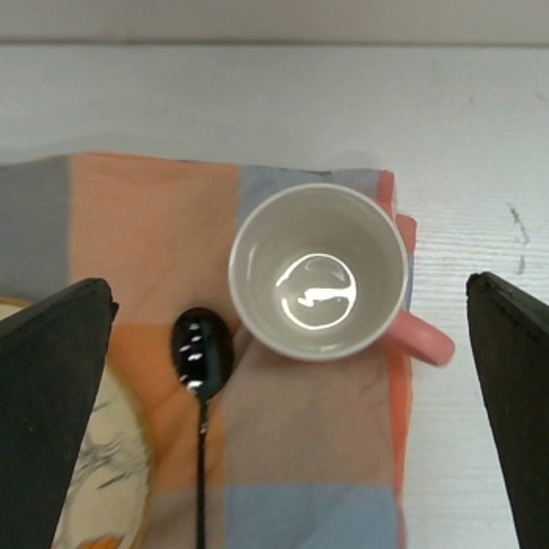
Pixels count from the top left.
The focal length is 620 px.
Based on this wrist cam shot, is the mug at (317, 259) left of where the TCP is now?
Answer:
No
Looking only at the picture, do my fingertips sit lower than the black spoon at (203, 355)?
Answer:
No
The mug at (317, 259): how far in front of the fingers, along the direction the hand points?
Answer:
Roughly 0.13 m
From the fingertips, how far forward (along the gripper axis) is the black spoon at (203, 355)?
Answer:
Roughly 0.08 m
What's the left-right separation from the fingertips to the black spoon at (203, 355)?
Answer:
0.05 m to the left
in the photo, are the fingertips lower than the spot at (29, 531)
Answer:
No
